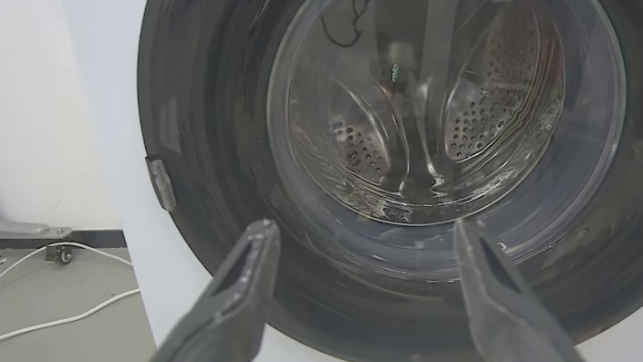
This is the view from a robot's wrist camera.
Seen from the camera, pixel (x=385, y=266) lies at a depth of 17.9 in.
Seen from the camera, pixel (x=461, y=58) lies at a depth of 16.3 in.
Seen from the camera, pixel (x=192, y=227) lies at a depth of 16.9 in.
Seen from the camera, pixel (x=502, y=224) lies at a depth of 17.6 in.
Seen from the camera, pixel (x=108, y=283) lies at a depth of 43.8 in.
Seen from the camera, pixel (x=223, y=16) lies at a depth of 14.1 in.
